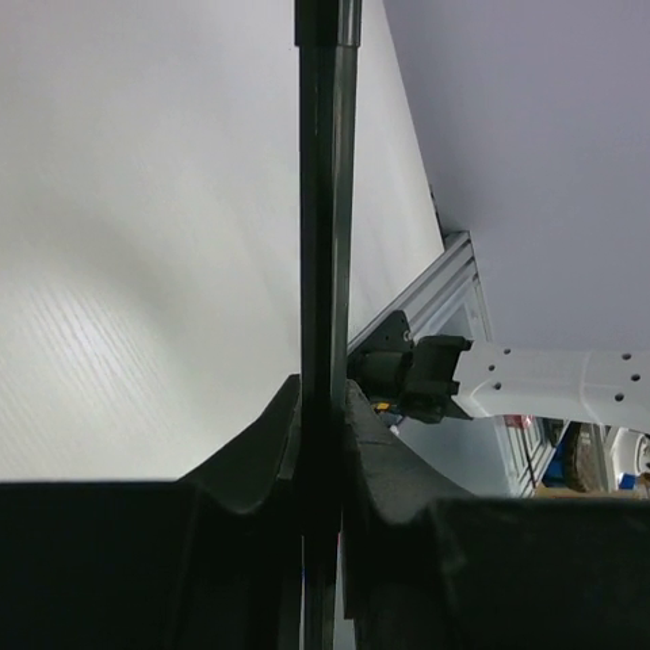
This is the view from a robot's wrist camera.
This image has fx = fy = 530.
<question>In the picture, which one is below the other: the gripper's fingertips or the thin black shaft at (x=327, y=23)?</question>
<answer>The gripper's fingertips.</answer>
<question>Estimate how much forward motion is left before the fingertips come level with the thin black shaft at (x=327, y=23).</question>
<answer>0.006 meters.</answer>
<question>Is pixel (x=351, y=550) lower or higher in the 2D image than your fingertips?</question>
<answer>Lower.</answer>
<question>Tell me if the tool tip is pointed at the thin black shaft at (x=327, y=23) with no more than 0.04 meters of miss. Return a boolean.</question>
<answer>False</answer>
